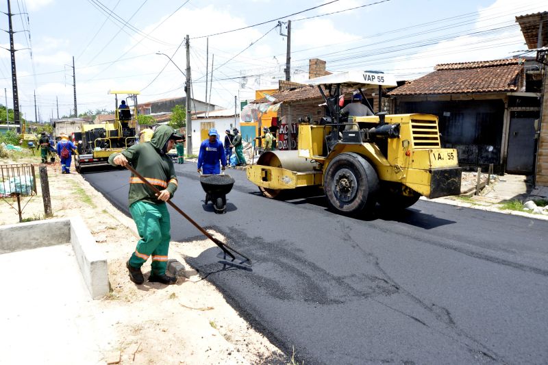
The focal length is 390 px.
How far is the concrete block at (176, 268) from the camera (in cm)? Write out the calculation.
Endpoints: (167, 268), (185, 268)
Physical size ≈ 19.6 cm
Apparent size = 185 − 167 = 18 px
Distance = focal length × physical size ÷ apparent size = 390 × 19.6 ÷ 18 = 424.7 cm
